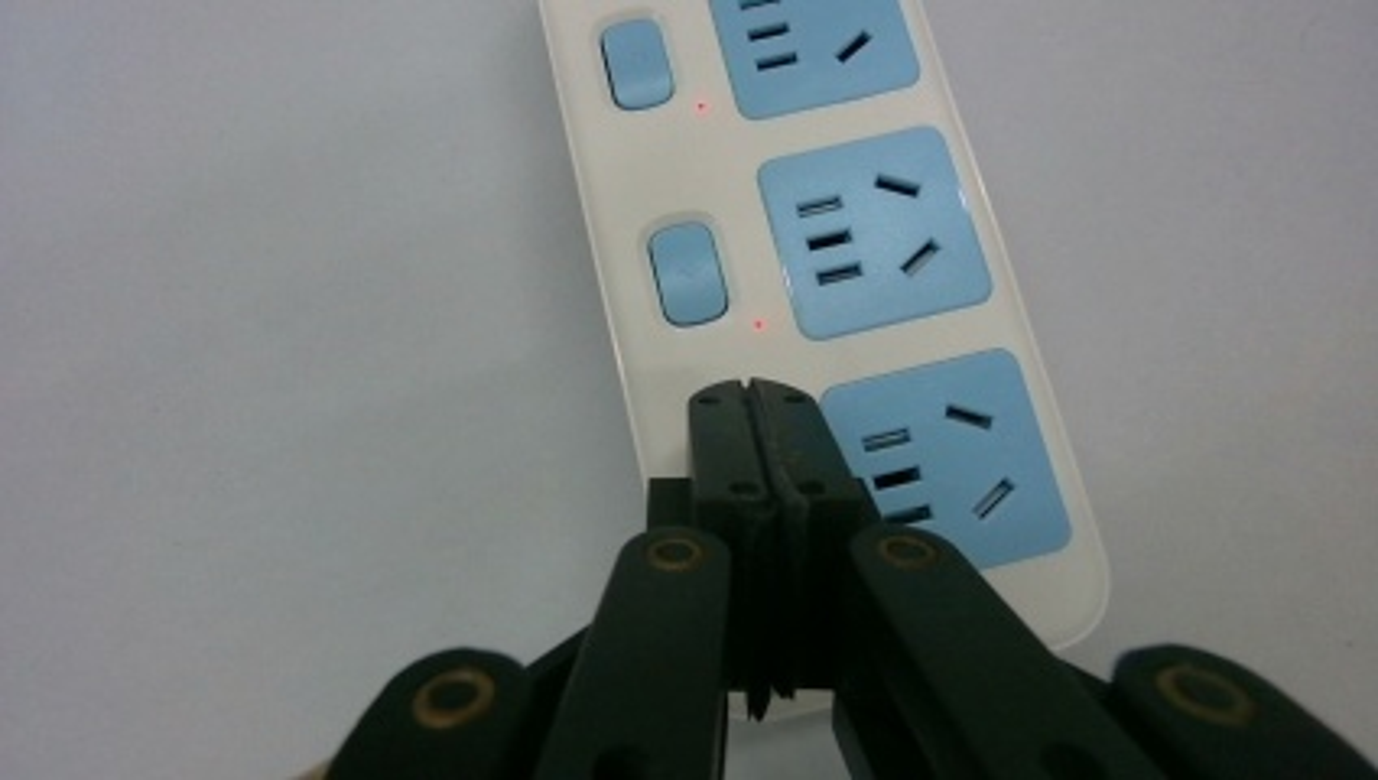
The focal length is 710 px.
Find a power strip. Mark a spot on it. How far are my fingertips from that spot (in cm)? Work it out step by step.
Where the fingertips would meet: at (749, 437), depth ≈ 11.4 cm
Power strip: at (911, 245), depth ≈ 12.2 cm
Forward = object depth - fingertip depth = 12.2 - 11.4 = 0.8 cm
Right of the fingertips ≈ 2.9 cm
Down from the fingertips ≈ -3.3 cm
Total distance = √(forward² + right² + down²) = √(0.8² + 2.9² + (-3.3)²) = 4.5 cm
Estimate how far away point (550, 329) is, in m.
0.151
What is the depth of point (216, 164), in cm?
16.0
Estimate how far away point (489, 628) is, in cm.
14.0
